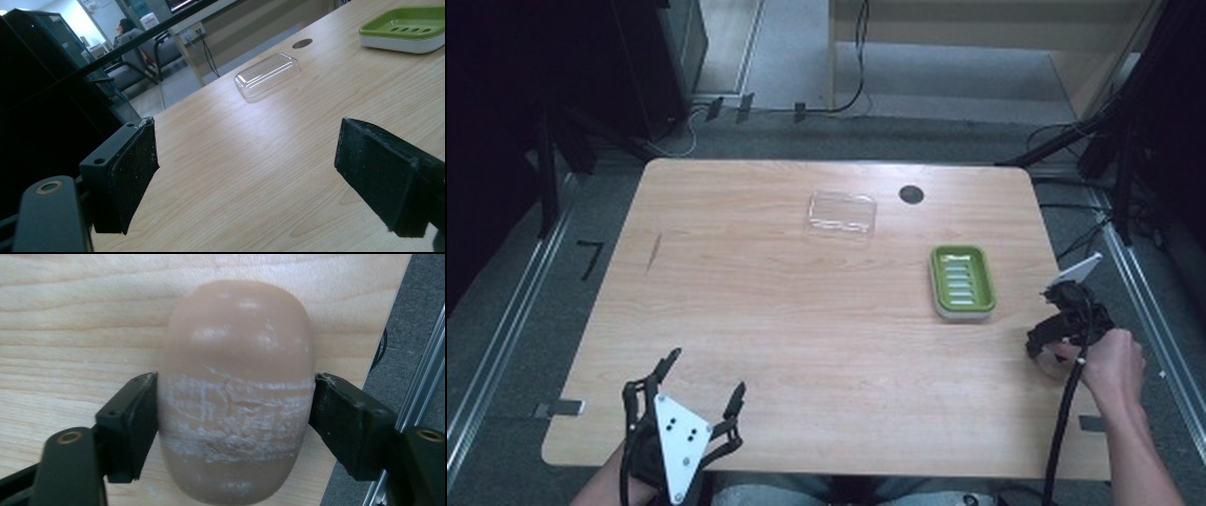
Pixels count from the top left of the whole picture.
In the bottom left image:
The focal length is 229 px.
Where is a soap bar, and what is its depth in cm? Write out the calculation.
Location: (236, 396)
Edges: (157, 392), (313, 392)
Apparent size = 313 − 157 = 156 px
True size ≈ 5.5 cm
Depth = focal length × true size / apparent size = 229 × 5.5 / 156 = 8.1 cm
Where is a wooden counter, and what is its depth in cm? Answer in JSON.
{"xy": [63, 317], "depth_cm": 9.4}
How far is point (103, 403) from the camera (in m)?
0.106
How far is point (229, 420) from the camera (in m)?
0.075
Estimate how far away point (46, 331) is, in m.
0.096
